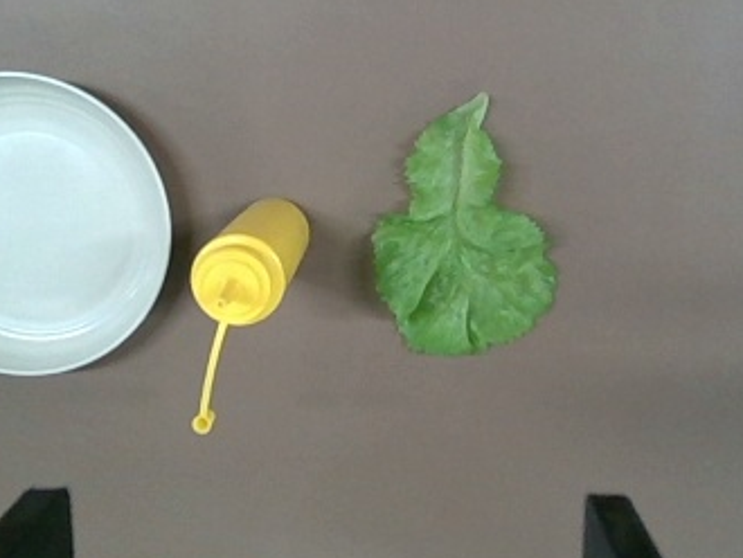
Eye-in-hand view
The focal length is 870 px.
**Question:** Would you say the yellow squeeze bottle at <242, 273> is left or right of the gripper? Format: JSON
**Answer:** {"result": "left"}

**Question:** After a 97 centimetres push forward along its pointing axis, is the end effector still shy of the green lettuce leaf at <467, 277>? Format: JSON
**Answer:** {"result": false}

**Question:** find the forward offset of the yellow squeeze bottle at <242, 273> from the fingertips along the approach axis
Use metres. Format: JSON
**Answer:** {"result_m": 0.265}

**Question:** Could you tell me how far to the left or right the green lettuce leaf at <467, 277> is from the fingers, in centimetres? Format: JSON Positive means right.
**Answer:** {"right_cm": 6.1}

